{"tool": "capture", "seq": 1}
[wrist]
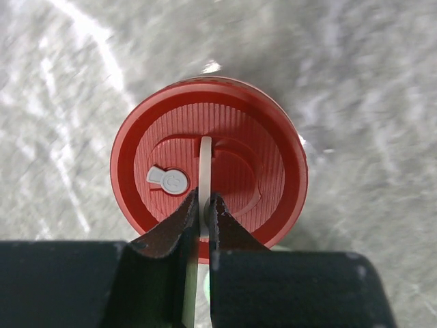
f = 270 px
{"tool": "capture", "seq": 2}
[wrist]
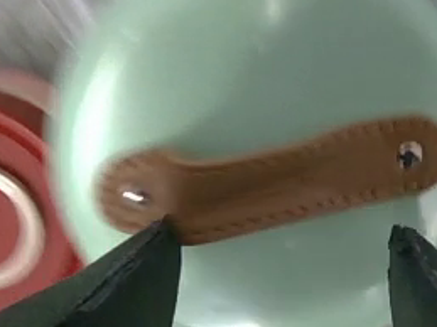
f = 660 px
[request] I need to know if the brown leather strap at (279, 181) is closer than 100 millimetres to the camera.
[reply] No
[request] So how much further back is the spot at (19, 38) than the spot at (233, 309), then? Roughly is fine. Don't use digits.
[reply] One hundred fifty-seven millimetres
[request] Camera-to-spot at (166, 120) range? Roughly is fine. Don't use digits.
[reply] One hundred fifty-three millimetres
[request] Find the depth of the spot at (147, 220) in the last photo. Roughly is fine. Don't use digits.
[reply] One hundred fifty-eight millimetres
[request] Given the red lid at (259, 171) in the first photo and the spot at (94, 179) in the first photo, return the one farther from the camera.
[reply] The spot at (94, 179) in the first photo
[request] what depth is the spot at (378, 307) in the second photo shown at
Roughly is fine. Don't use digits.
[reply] One hundred sixty-five millimetres
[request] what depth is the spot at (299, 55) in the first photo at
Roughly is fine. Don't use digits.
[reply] One hundred eighty-three millimetres
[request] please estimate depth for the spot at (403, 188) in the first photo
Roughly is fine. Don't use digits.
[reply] Two hundred nine millimetres
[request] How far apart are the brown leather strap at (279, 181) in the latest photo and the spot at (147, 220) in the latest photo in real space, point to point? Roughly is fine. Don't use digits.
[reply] Thirty-three millimetres
